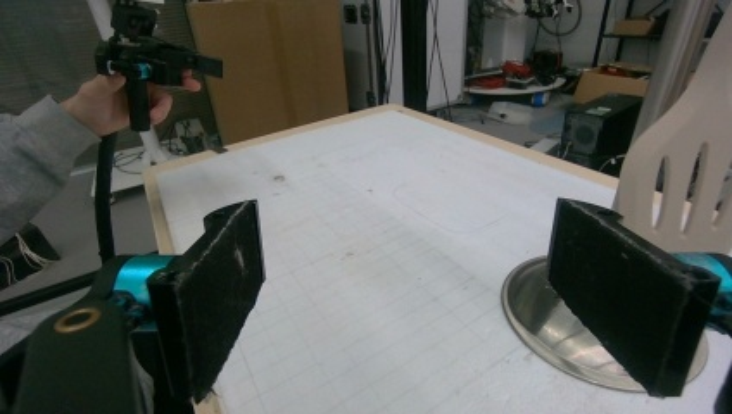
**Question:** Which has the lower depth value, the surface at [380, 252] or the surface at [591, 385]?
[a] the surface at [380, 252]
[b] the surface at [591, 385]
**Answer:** [b] the surface at [591, 385]

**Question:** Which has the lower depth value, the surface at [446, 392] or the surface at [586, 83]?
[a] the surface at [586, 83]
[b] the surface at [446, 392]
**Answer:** [b] the surface at [446, 392]

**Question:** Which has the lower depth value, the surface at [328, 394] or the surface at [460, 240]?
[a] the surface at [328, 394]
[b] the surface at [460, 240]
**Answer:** [a] the surface at [328, 394]

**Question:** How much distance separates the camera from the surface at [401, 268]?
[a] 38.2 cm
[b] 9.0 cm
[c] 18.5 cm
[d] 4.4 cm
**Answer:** [a] 38.2 cm

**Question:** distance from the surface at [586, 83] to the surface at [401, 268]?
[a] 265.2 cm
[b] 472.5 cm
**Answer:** [a] 265.2 cm

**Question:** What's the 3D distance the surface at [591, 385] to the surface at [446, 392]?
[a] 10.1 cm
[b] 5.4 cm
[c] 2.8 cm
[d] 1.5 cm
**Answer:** [a] 10.1 cm

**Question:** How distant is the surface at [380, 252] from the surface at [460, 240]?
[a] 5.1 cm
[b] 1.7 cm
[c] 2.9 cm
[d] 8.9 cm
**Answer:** [d] 8.9 cm

